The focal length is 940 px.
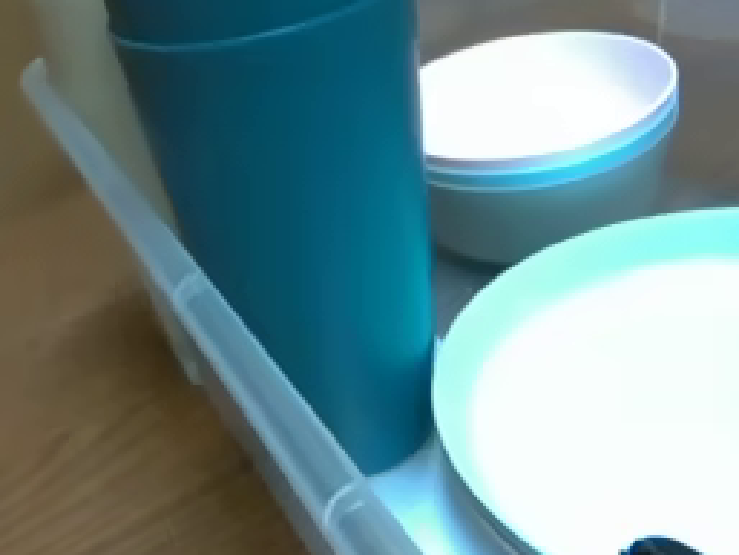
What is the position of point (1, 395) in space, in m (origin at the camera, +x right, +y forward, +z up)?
(-0.173, 0.420, -0.057)

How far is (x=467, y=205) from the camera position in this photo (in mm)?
399

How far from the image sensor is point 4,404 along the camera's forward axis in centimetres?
41.3

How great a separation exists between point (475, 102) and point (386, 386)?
17.2 cm

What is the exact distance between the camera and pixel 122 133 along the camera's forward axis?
0.335m

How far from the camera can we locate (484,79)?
1.490 feet

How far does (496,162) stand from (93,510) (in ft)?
0.672

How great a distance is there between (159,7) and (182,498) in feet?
0.636

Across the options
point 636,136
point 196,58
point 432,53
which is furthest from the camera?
point 432,53

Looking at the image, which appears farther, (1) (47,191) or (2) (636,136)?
(1) (47,191)

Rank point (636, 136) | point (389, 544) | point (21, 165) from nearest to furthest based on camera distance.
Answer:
point (389, 544) < point (636, 136) < point (21, 165)

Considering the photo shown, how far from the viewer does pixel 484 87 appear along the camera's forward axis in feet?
1.470

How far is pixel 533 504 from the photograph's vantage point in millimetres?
292

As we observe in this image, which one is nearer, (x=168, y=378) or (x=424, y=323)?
(x=424, y=323)

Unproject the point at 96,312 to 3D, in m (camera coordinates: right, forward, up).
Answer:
(-0.140, 0.466, -0.018)

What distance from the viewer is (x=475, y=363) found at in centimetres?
33.2

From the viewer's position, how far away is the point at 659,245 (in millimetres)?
376

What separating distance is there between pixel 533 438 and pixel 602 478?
0.025 meters

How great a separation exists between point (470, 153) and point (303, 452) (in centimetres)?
23.2

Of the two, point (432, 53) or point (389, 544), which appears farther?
point (432, 53)

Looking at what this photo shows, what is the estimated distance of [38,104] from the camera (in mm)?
342

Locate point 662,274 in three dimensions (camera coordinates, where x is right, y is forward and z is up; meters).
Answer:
(0.104, 0.371, 0.002)

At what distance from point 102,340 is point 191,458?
106 mm
